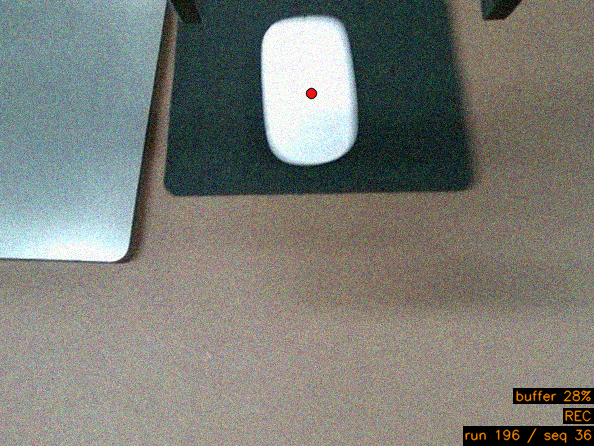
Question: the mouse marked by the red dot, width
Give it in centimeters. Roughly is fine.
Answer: 6 cm

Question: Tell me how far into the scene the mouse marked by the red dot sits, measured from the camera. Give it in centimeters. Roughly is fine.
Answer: 32 cm

